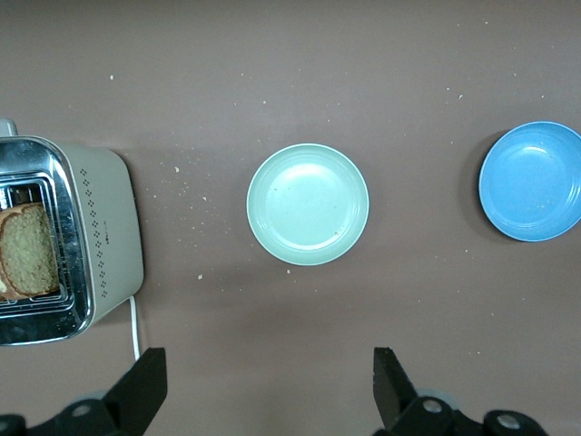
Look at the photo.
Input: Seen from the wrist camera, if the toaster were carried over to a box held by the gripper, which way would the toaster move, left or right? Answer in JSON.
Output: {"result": "right"}
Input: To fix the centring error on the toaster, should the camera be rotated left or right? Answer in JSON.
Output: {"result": "left"}
